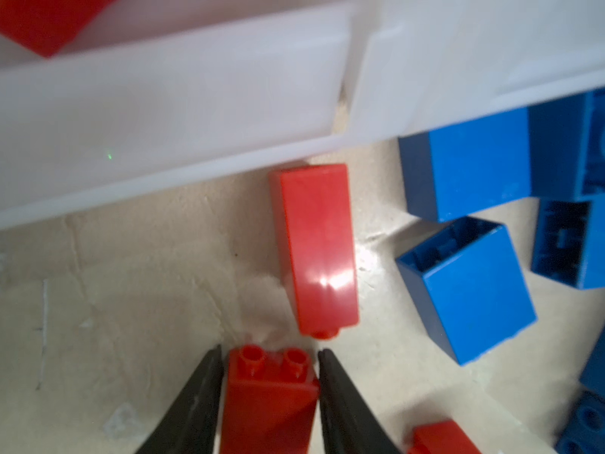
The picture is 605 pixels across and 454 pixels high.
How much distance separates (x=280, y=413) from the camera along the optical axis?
8.3 centimetres

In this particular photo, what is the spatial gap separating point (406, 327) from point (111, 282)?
4.37 inches

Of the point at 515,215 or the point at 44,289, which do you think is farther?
the point at 515,215

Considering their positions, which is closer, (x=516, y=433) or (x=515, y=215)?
(x=515, y=215)

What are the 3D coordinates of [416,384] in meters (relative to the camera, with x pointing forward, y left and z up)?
(0.115, -0.047, -0.062)

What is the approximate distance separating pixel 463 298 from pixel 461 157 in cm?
4.3

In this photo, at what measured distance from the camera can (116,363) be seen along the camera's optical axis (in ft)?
0.28

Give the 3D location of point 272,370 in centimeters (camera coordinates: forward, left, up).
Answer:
(8.7, 1.1, -4.5)

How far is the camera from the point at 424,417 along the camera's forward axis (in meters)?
0.12

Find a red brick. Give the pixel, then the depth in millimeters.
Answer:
(266, 404), 82 millimeters

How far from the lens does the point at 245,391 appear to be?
0.264ft

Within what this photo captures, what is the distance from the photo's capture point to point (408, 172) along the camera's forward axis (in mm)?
92

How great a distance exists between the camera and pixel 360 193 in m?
0.09

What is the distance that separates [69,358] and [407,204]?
0.13 metres

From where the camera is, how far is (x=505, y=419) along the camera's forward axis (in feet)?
0.42

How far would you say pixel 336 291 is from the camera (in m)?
0.06

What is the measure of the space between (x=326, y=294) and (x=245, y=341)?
48 millimetres

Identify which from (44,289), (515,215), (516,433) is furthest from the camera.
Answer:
(516,433)
